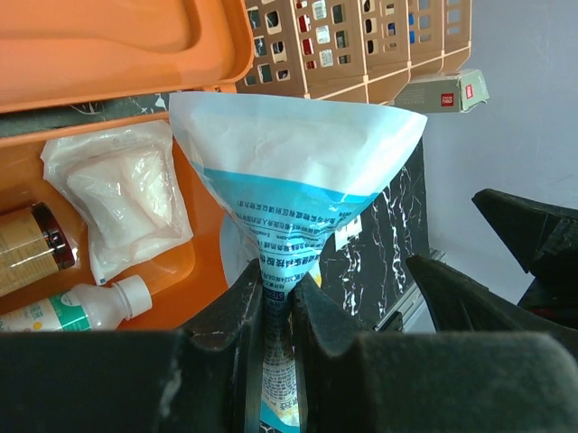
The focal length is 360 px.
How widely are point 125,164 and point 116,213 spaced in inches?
1.43

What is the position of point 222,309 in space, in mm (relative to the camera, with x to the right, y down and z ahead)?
(-15, 23, 89)

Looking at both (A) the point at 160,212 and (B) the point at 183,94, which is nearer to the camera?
(B) the point at 183,94

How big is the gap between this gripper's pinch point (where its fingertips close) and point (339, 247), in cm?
34.4

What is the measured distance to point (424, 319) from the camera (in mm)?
751

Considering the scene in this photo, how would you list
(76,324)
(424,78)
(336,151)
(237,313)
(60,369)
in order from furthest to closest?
(424,78), (76,324), (336,151), (237,313), (60,369)

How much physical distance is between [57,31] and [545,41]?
22.30 inches

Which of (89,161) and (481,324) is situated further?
(89,161)

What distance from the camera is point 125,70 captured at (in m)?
0.154

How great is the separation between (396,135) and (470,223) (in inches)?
25.36

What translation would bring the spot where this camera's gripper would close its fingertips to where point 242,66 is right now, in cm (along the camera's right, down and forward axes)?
(-2.0, -10.3, 4.5)

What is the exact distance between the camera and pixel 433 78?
0.358 m

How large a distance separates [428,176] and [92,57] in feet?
2.024

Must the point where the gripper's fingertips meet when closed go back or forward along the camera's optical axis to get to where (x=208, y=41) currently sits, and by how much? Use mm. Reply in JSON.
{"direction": "forward", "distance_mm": 37}

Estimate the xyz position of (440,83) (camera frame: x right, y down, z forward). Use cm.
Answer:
(15.7, -13.5, 35.1)

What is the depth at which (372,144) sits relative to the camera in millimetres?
106

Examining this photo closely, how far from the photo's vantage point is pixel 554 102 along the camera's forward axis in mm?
488

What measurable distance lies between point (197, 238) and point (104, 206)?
92 millimetres

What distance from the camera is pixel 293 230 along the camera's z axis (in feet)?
0.358

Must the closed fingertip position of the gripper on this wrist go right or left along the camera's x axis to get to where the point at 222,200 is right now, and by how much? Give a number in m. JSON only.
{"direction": "left", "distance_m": 0.018}

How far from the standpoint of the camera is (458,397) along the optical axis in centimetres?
3.0

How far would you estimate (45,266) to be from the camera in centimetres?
20.5

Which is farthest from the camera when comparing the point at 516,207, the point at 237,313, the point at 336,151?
the point at 516,207

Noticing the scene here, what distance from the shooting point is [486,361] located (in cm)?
3.2

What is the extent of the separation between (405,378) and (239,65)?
196 mm

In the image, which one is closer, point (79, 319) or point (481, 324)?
point (481, 324)

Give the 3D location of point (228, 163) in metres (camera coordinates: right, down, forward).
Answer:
(-0.017, -0.018, 0.113)
